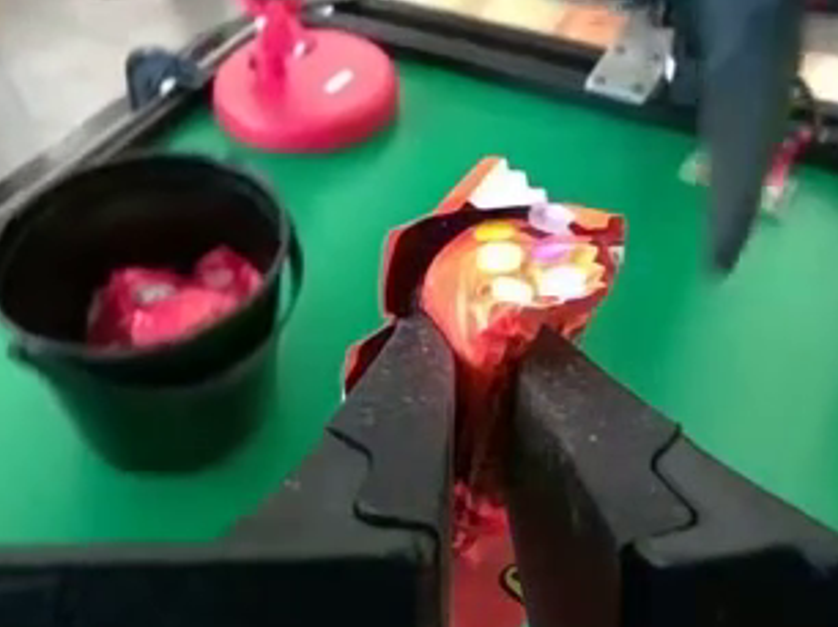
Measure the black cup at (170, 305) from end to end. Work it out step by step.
Actual size ≈ 16.1 cm
Edge pixels: (64, 181), (262, 412)
Size in pixels = √((262 - 64)² + (412 - 181)²) = 304 px
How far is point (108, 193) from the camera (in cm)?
48.5
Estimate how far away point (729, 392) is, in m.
0.497
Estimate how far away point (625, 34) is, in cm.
78.6
